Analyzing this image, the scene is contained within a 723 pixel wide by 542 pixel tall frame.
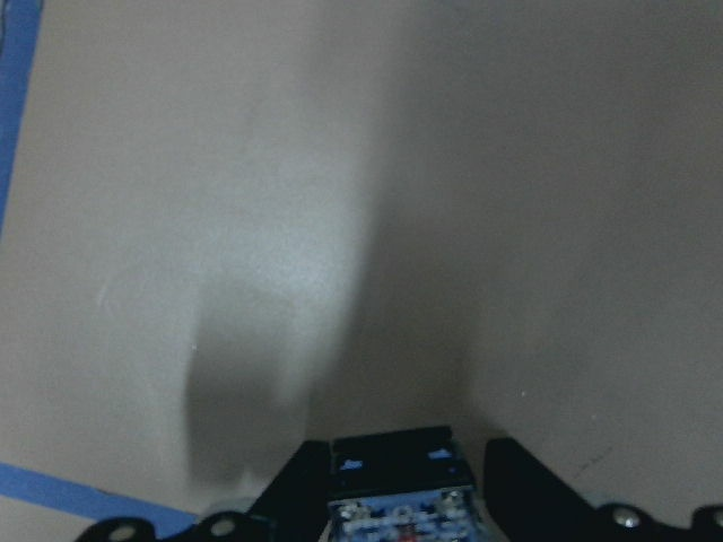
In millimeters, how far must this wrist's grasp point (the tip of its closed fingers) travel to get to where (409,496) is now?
38

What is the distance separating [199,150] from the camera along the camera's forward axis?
13.8 centimetres

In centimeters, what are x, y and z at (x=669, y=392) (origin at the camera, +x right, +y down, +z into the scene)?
(8.9, 3.5, 15.2)

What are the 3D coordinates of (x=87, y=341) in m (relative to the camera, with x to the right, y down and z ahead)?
(-0.078, 0.019, 0.147)

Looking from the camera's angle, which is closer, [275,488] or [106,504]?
[275,488]

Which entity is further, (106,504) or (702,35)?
(106,504)

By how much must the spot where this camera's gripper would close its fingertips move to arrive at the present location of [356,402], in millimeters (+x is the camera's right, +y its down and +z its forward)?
(-15, -20, -8)

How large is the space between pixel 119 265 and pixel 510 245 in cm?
10.7

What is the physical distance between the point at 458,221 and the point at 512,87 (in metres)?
0.037

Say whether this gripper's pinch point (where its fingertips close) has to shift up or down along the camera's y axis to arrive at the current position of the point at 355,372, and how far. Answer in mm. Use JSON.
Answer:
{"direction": "up", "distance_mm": 29}

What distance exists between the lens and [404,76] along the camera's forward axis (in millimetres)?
134

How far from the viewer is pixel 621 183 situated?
140 mm

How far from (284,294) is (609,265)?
0.090 meters

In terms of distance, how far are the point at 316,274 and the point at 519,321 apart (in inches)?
2.29

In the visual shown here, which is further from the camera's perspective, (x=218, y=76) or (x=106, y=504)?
(x=106, y=504)

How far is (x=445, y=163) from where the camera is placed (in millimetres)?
139

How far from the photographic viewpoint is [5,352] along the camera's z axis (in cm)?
14.8

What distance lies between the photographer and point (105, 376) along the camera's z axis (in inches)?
5.87

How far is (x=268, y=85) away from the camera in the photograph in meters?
0.135

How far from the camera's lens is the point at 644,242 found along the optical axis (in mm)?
143

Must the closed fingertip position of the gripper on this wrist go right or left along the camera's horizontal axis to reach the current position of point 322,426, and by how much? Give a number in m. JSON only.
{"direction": "left", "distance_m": 0.025}

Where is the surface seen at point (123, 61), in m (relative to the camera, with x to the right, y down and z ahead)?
(-0.062, -0.054, 0.134)

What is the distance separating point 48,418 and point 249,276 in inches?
2.88

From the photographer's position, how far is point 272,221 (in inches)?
5.57

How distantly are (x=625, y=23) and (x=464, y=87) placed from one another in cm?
4.3
